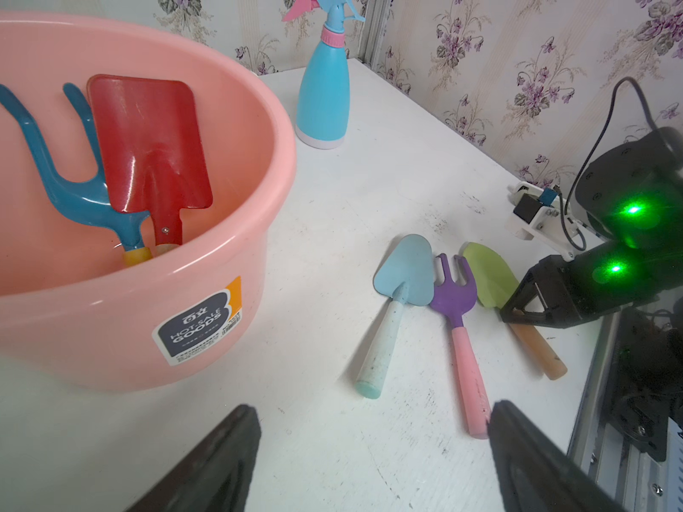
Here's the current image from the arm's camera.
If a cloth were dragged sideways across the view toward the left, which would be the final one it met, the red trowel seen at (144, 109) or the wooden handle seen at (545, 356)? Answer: the red trowel
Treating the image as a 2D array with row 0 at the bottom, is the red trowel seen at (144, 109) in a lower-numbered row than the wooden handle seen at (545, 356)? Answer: no
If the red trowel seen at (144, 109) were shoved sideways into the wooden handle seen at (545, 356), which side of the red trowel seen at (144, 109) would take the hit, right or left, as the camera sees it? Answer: right
